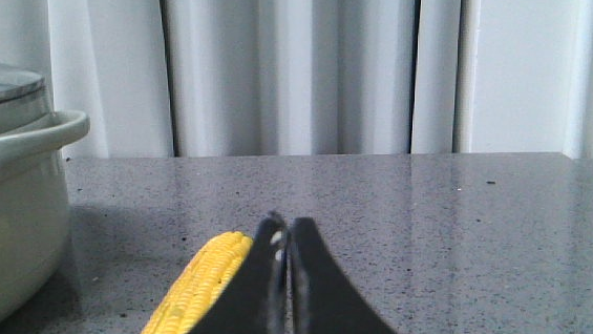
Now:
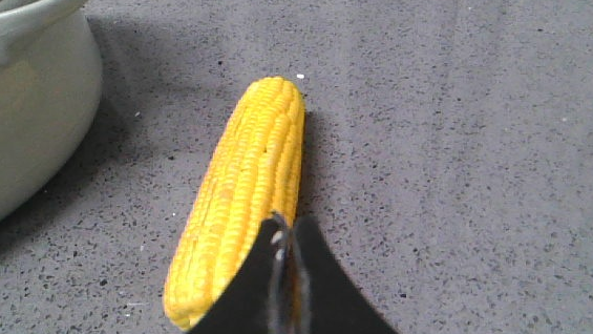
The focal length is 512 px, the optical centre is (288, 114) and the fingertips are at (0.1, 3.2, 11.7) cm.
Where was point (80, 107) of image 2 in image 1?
[43, 253]
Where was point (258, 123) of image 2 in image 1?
[215, 261]
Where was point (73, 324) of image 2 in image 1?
out of view
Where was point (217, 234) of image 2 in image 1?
out of view
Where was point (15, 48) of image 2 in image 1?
[5, 171]
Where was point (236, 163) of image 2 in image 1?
[190, 289]
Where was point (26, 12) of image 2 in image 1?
[24, 138]
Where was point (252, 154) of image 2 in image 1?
[206, 283]
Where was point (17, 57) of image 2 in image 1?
[2, 184]
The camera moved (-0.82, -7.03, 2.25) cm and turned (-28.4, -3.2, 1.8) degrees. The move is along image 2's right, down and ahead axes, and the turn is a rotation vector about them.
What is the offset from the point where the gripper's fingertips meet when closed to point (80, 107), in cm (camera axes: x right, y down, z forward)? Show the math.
Same point in image 1: (43, 253)
Lens distortion: small
Corrected for the turn = (43, 253) rotated by (28.4, 3.2, -1.8) degrees = (81, 1)
Disparity in y = 1 - 107 = -106 px
Pixels from centre = 1 - 114 = -113 px
Depth = (focal length * move down - pixels from centre * move ahead) / disparity = (512 * (-7.03) - (-113) * 2.25) / (-106) = (-3599.36 - (-254.25)) / (-106) = -3345.11 / (-106) = 31.6 cm
Right of the camera = (x - centre x) * depth / focal length = (80 - 288) * 31.6 / 512 = -12.8 cm
Down from the camera = (y - centre y) * depth / focal length = (107 - 114) * 31.6 / 512 = -0.4 cm
Offset = (right, down, depth) - fingertips = (-12.8, -0.4, 31.6) - (0.1, 3.2, 11.7) = (-12.9, -3.6, 19.9) cm
Is that point where the fingertips would close? no
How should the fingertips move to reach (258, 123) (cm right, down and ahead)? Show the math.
Same point in image 1: (215, 261)
Lens distortion: small
Corrected for the turn = (215, 261) rotated by (28.4, 3.2, -1.8) degrees = (246, 3)
Disparity in y = 3 - 123 = -120 px
Pixels from centre = 3 - 114 = -111 px
Depth = (focal length * move down - pixels from centre * move ahead) / disparity = (512 * (-7.03) - (-111) * 2.25) / (-120) = (-3599.36 - (-249.75)) / (-120) = -3349.61 / (-120) = 27.9 cm
Right of the camera = (x - centre x) * depth / focal length = (258 - 288) * 27.9 / 512 = -1.6 cm
Down from the camera = (y - centre y) * depth / focal length = (123 - 114) * 27.9 / 512 = 0.5 cm
Offset = (right, down, depth) - fingertips = (-1.6, 0.5, 27.9) - (0.1, 3.2, 11.7) = (-1.7, -2.7, 16.2) cm
Is that point where the fingertips would close? no
